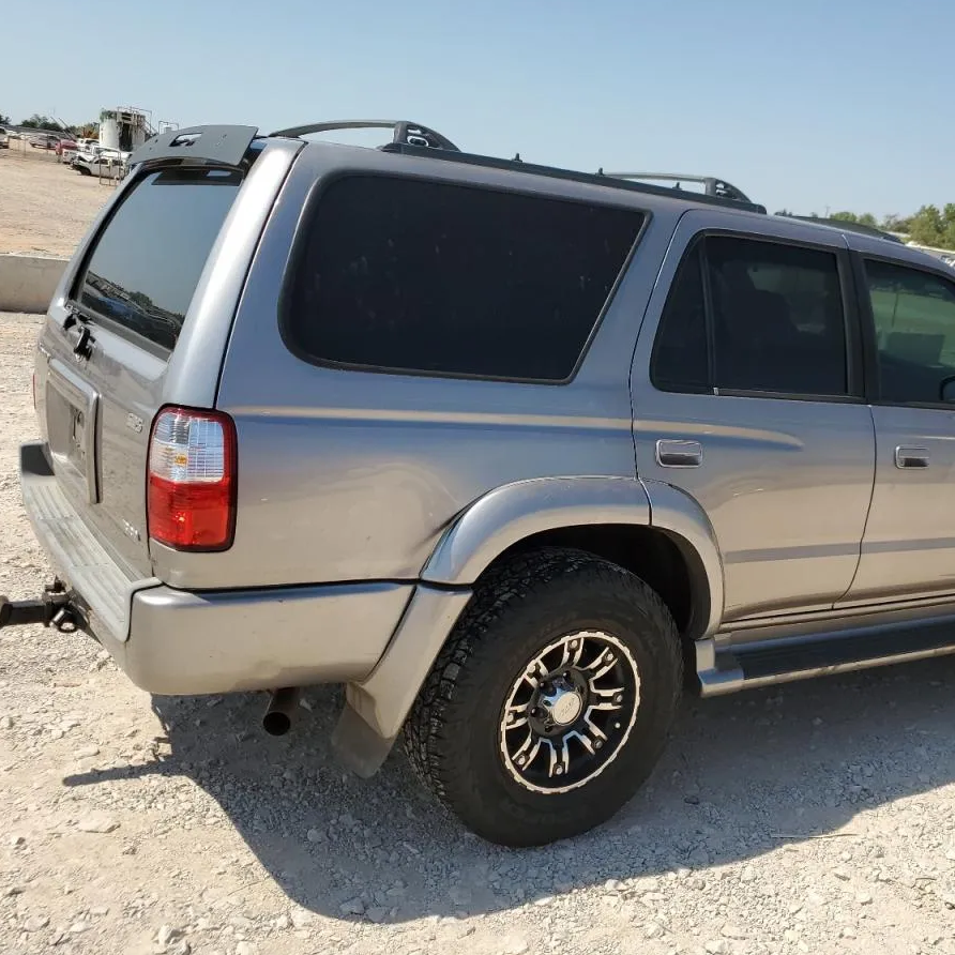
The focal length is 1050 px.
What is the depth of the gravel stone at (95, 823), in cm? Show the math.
Opposite edges: (77, 822), (119, 824)
Real size ≈ 12.1 cm
Size in the image = √((119 − 77)² + (824 − 822)²) = 42 px
Depth = focal length × real size ÷ size in the image = 1050 × 12.1 ÷ 42 = 302.5 cm
